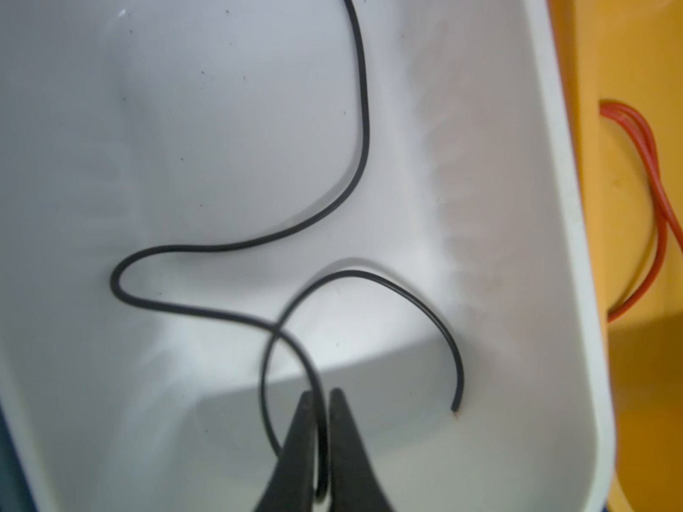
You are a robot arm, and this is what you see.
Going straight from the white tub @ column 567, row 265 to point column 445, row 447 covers 9 centimeters.
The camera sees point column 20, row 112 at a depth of 8 centimeters.
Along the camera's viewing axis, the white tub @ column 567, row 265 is 9 centimeters out.
